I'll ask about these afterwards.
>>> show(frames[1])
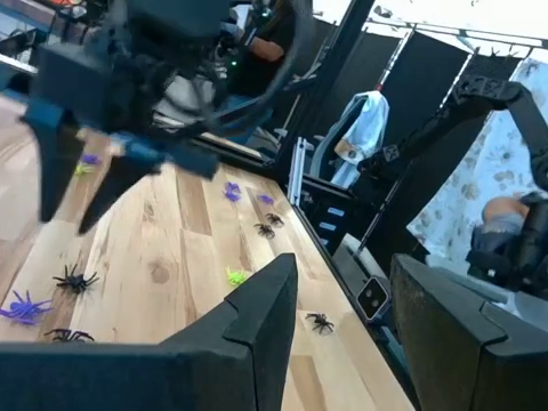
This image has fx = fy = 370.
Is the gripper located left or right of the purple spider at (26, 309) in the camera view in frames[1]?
right
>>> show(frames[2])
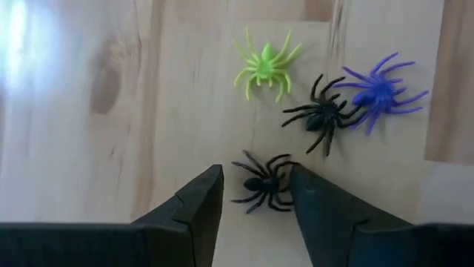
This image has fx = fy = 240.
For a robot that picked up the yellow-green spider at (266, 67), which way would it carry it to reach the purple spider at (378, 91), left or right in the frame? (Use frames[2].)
right
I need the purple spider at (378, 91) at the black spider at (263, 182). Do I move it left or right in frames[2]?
left
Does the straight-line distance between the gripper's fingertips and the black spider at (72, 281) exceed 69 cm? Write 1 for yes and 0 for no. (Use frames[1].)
0
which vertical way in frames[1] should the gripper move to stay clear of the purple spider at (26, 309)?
up
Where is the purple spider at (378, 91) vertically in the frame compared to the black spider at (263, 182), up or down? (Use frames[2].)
up
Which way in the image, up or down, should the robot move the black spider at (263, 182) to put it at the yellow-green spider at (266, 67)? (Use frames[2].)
up
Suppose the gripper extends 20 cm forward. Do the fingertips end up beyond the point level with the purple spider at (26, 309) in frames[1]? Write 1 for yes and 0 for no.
1
